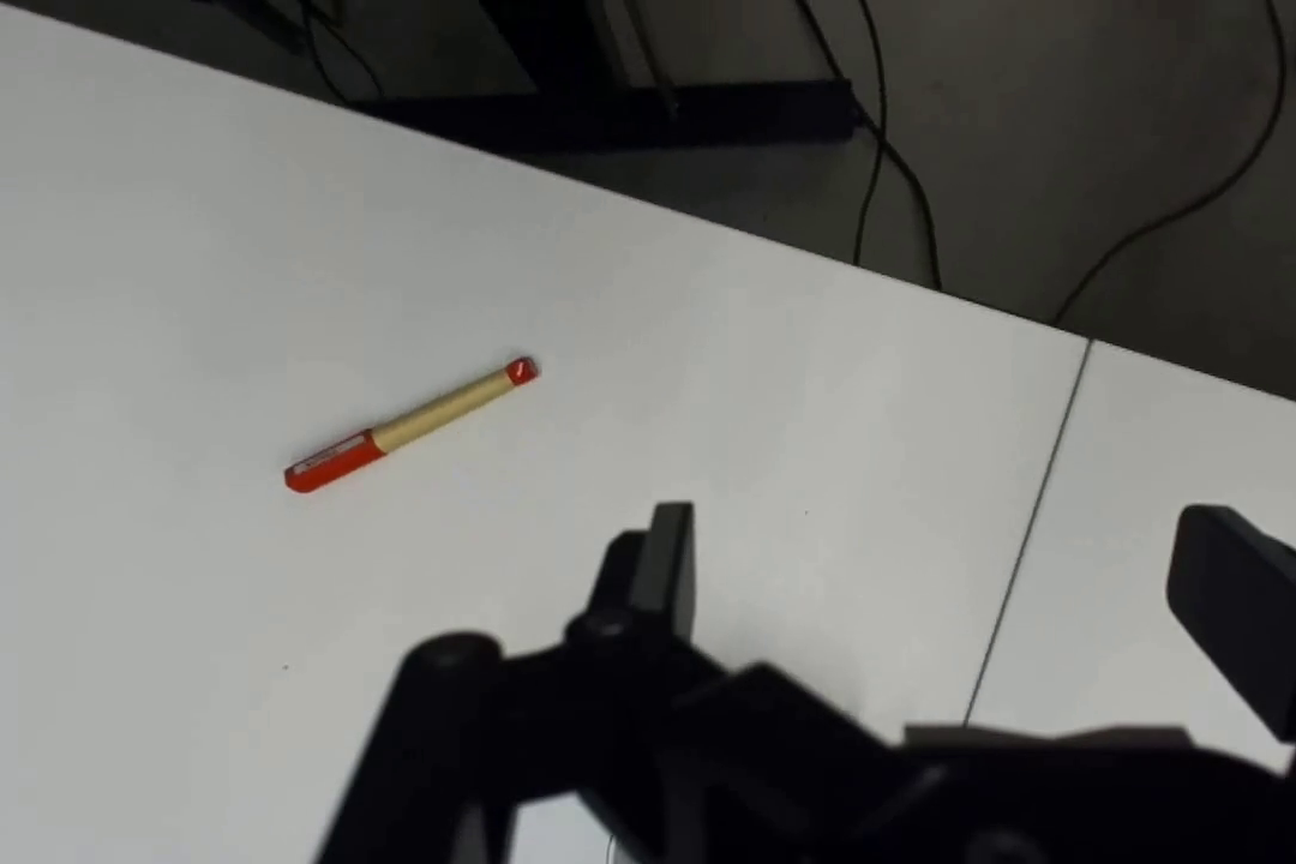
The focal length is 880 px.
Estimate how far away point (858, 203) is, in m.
1.253
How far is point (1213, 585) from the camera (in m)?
0.149
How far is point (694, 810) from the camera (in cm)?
9.7
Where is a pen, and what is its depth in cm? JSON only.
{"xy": [413, 425], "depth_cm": 43.1}
